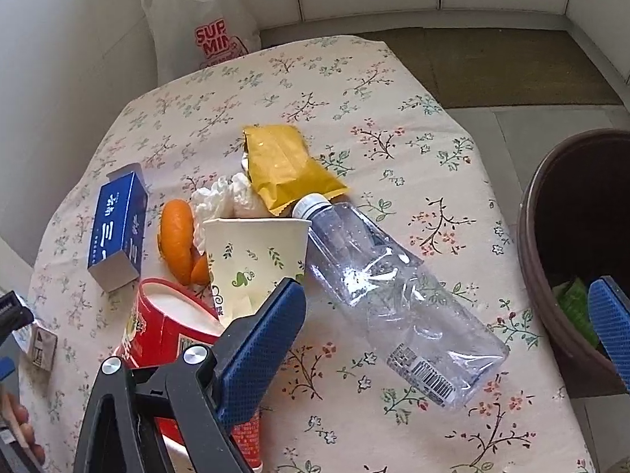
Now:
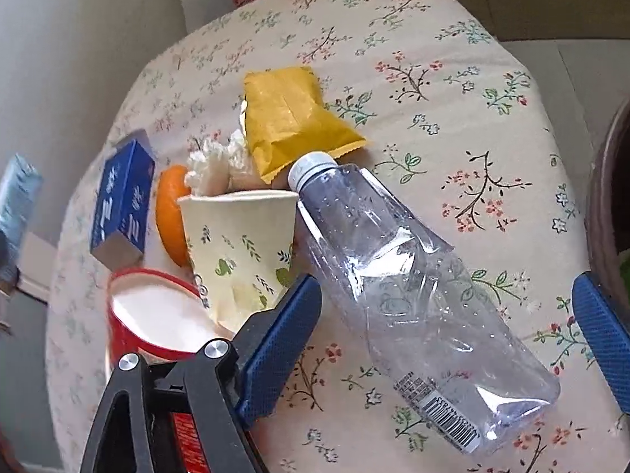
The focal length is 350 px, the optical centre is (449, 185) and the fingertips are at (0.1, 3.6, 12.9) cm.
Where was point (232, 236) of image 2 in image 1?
[259, 250]
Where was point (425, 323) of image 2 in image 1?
[403, 320]
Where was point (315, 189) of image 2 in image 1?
[320, 219]
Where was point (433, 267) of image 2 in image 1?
[410, 278]
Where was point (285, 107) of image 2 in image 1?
[284, 157]
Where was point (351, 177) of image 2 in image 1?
[341, 213]
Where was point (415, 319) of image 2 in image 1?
[395, 318]
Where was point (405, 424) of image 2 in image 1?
[392, 402]
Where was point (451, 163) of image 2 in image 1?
[415, 206]
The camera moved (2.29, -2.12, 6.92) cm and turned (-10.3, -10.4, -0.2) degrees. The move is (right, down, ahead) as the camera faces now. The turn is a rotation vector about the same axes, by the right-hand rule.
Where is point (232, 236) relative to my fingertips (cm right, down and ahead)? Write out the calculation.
Same point in image 1: (259, 250)
Lens distortion: significant, but it mostly cancels in the depth
Corrected for the turn = (259, 250) rotated by (10.3, 10.4, 0.2) degrees = (337, 183)
Parallax in x = 337 - 232 = 105 px
Pixels from centre = 337 - 449 = -112 px
Depth = (focal length * move right - pixels from centre * move ahead) / parallax = (350 * 2.29 - (-112) * 6.92) / 105 = (801.5 - (-775.04)) / 105 = 1576.54 / 105 = 15.0 cm
Right of the camera ~ -10.9 cm
Down from the camera ~ 2.6 cm
From the fingertips = (right, down, depth) - fingertips = (-10.9, 2.6, 15.0) - (0.1, 3.6, 12.9) = (-11.0, -1.0, 2.1) cm
Between the fingers? no
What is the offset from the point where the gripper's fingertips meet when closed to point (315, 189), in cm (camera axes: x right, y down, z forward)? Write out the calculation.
Same point in image 1: (320, 219)
Lens distortion: small
Corrected for the turn = (320, 219) rotated by (10.3, 10.4, 0.2) degrees = (389, 155)
Parallax in x = 389 - 315 = 74 px
Pixels from centre = 389 - 449 = -60 px
Depth = (focal length * move right - pixels from centre * move ahead) / parallax = (350 * 2.29 - (-60) * 6.92) / 74 = (801.5 - (-415.2)) / 74 = 1216.7 / 74 = 16.4 cm
Right of the camera ~ -6.7 cm
Down from the camera ~ 0.2 cm
From the fingertips = (right, down, depth) - fingertips = (-6.7, 0.2, 16.4) - (0.1, 3.6, 12.9) = (-6.8, -3.4, 3.5) cm
Between the fingers? no
